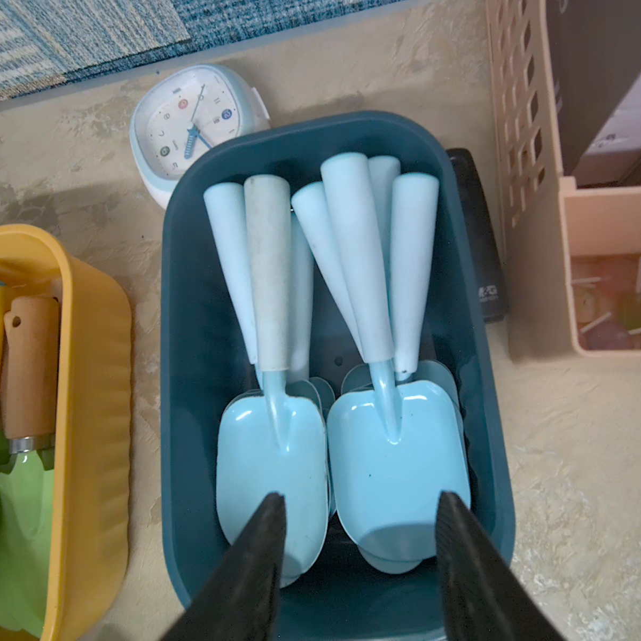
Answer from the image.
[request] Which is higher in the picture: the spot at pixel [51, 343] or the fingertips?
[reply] the spot at pixel [51, 343]
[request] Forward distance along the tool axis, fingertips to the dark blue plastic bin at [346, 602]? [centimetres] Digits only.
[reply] 3.9
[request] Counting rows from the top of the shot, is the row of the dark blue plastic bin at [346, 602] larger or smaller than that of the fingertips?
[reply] larger
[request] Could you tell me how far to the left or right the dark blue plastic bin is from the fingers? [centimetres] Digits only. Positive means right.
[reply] -0.8
